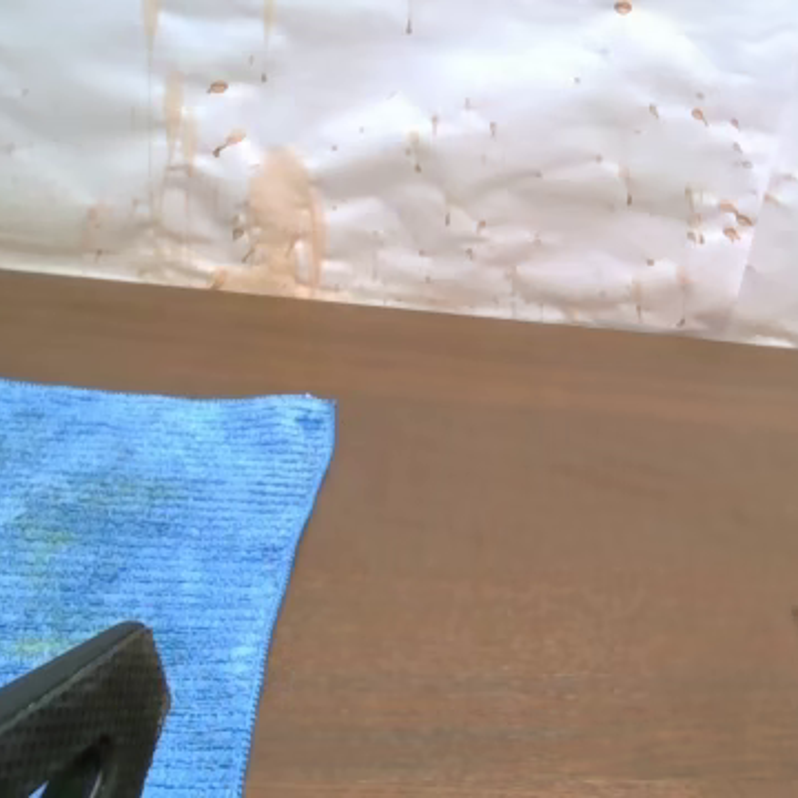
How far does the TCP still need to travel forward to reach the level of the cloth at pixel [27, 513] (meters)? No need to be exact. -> 0.19 metres.
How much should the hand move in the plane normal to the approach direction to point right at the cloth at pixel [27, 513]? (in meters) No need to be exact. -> 0.23 metres left, 0.12 metres down.
